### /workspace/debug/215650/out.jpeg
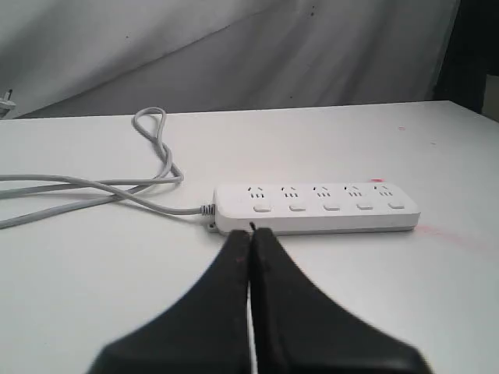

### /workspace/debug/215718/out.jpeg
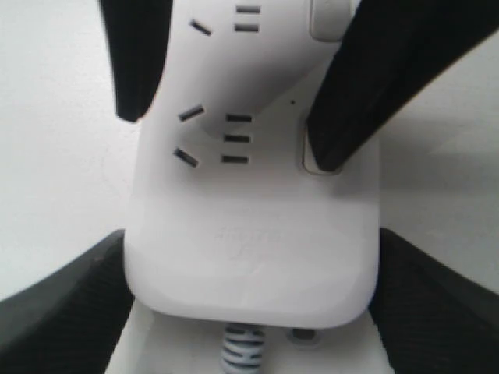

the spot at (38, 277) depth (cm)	13.5
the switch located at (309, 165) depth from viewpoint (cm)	10.2
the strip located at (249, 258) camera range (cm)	9.8
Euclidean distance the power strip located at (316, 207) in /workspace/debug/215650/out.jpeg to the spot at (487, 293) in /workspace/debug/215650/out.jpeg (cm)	18.7
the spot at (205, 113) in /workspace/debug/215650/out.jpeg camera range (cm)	70.0
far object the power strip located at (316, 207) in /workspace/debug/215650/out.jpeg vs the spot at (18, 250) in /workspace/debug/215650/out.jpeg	power strip located at (316, 207) in /workspace/debug/215650/out.jpeg
